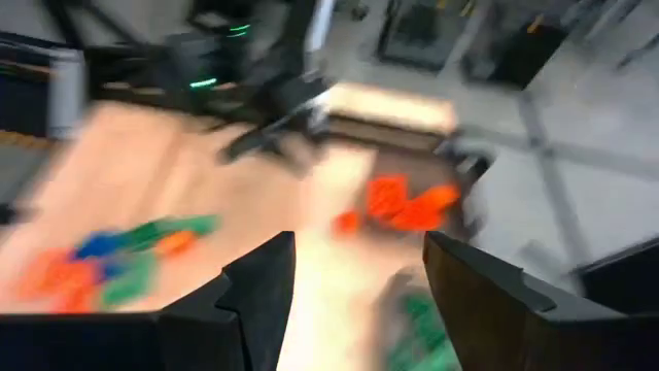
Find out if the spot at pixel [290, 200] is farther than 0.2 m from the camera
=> yes
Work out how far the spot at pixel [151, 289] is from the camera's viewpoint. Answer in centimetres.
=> 46 cm
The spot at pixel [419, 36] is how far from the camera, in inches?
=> 85 in
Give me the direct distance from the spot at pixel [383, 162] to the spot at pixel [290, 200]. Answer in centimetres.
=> 21 cm
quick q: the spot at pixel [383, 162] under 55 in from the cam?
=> yes
